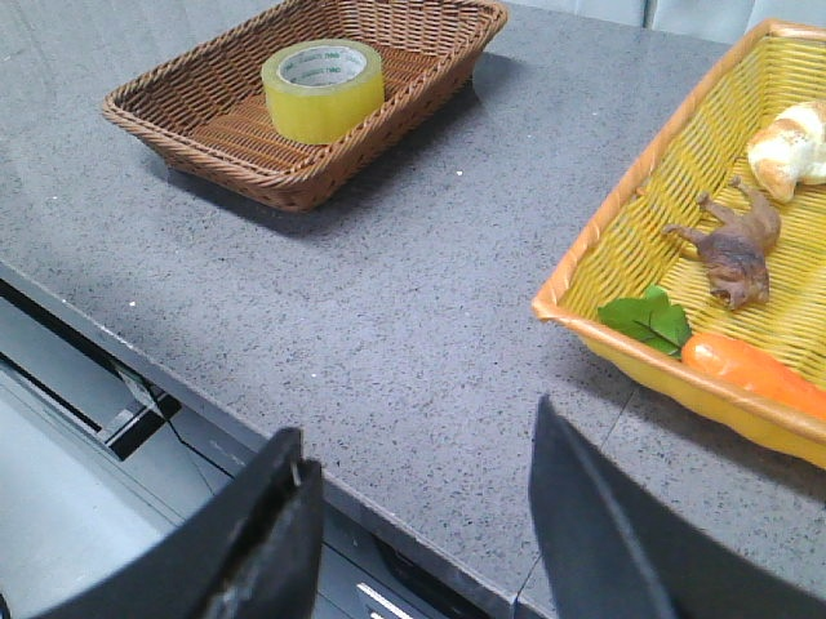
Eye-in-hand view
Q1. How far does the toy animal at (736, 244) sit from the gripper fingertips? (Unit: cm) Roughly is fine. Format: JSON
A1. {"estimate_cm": 36}

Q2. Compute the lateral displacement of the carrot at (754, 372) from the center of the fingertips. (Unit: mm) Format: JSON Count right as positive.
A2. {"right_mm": 178}

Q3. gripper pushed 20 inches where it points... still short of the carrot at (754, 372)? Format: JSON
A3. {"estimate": false}

